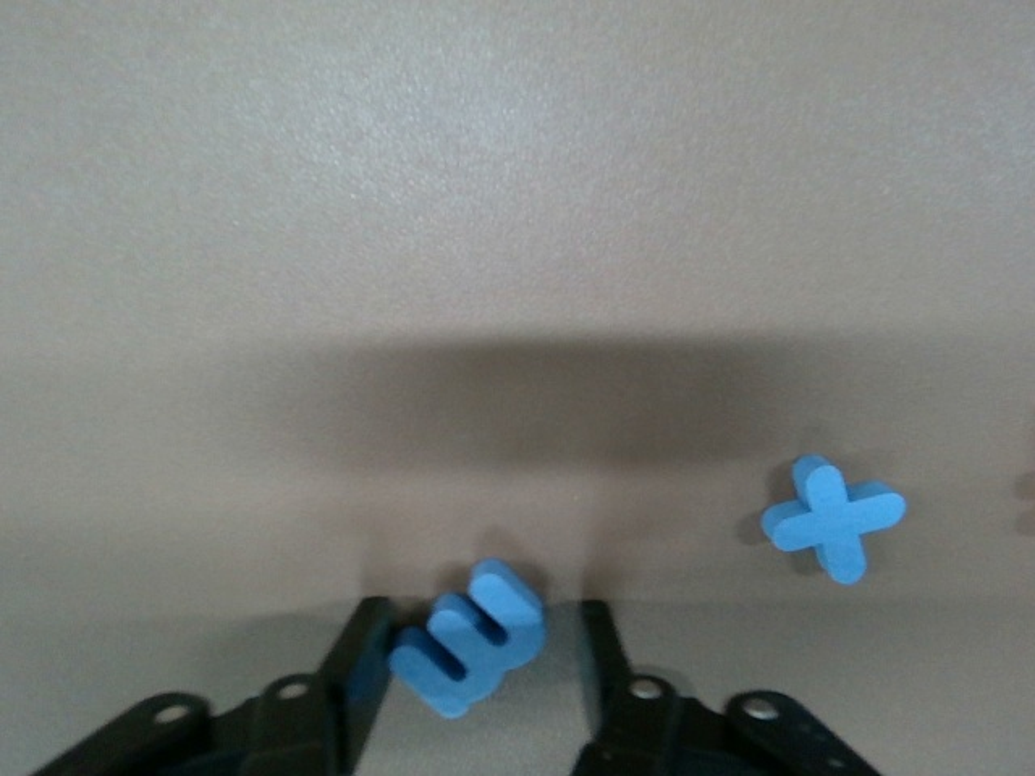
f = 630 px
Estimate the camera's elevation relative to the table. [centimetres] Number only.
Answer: 13.7
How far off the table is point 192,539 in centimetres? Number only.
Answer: 0.0
